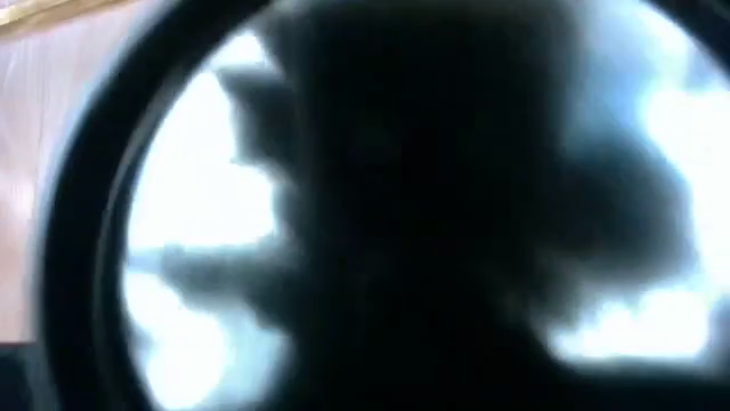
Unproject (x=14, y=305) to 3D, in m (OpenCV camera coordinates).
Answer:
(-0.136, 0.037, 0.140)

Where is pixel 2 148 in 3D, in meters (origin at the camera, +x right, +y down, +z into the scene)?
(-0.127, -0.021, 0.127)

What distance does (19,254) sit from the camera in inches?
5.34

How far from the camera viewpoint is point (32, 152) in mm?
127

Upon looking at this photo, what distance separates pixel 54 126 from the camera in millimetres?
125

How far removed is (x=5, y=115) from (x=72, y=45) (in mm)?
36

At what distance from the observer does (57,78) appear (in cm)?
12.1

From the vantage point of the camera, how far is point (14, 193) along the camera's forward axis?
5.14 inches

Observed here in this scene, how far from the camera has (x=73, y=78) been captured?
12.1 centimetres

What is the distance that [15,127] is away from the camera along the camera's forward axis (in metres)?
0.12

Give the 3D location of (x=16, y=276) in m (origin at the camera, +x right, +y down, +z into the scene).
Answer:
(-0.133, 0.026, 0.138)

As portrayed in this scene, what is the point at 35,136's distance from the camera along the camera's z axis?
126 mm

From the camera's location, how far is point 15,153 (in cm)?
12.7
